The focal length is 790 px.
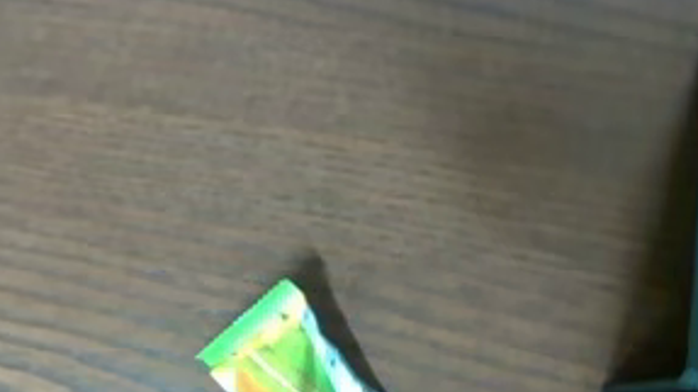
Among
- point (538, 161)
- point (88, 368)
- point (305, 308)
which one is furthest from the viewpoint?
point (538, 161)

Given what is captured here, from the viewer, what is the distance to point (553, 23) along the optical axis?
369mm

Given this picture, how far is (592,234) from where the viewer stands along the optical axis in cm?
34.5

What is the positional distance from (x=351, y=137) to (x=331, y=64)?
0.036 m

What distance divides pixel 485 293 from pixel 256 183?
0.109 m

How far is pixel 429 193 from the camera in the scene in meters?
0.350

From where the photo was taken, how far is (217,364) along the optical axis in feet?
1.060

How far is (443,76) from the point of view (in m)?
0.363

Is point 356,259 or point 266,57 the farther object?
point 266,57

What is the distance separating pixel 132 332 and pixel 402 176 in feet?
0.447

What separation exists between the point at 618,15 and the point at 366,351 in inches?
7.30

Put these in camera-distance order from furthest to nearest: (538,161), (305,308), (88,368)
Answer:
(538,161), (88,368), (305,308)

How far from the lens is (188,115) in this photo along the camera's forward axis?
1.180ft

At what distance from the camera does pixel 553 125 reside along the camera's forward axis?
35.7 cm

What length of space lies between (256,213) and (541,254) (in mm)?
122

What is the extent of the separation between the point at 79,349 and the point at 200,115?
118mm

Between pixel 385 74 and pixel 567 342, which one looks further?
pixel 385 74

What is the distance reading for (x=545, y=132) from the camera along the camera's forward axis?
35.6 cm

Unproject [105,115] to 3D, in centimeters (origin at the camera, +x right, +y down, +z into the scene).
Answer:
(-11.3, -3.7, 36.0)

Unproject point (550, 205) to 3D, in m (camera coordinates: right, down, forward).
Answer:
(0.084, 0.005, 0.349)

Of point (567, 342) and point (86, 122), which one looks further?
point (86, 122)

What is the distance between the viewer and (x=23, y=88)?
0.364 m

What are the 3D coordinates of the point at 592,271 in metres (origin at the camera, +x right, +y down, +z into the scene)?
(0.100, 0.032, 0.341)
